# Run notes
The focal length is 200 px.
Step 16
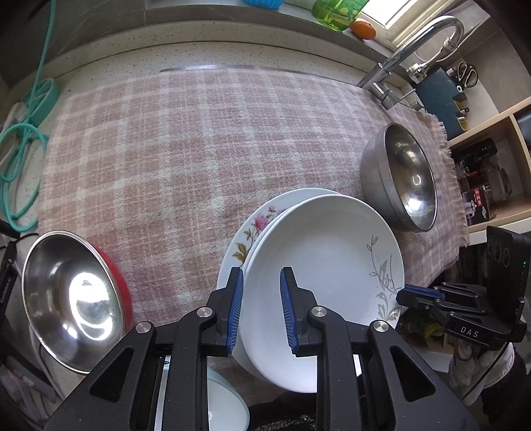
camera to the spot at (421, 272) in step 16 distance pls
Approximately 27.2 cm.

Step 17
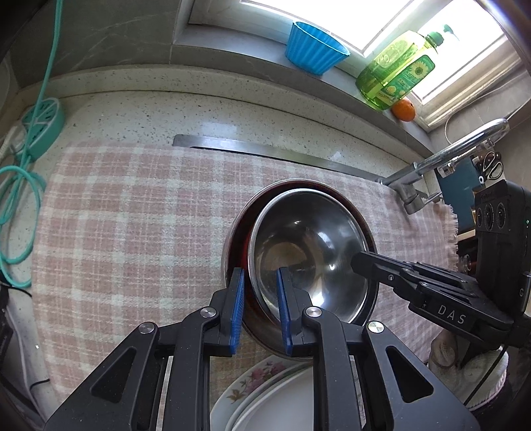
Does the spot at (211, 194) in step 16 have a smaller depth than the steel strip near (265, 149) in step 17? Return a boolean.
True

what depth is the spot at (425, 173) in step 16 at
Approximately 22.3 cm.

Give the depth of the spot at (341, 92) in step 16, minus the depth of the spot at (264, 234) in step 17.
14.1 cm.

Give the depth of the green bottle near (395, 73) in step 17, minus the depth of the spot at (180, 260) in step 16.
7.5 cm.

